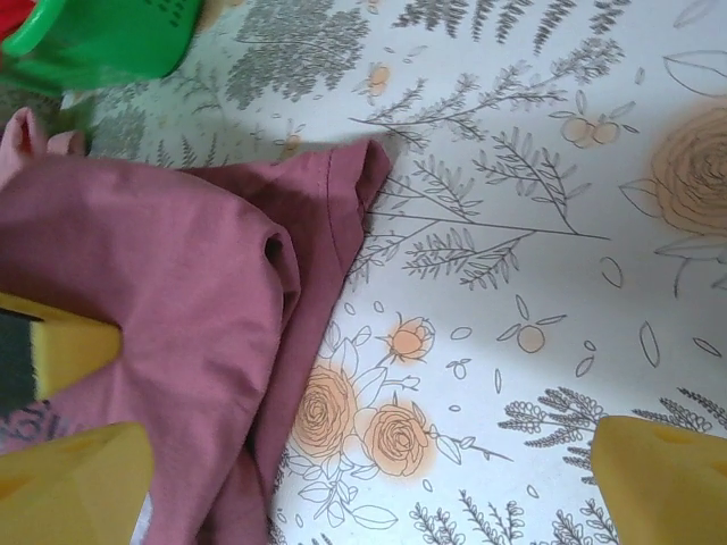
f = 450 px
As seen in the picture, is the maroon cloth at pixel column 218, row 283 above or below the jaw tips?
In the picture, the maroon cloth at pixel column 218, row 283 is above the jaw tips.
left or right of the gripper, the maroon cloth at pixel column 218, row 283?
It's left for the maroon cloth at pixel column 218, row 283.
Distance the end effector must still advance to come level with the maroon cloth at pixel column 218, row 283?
9.8 cm in the pointing direction.
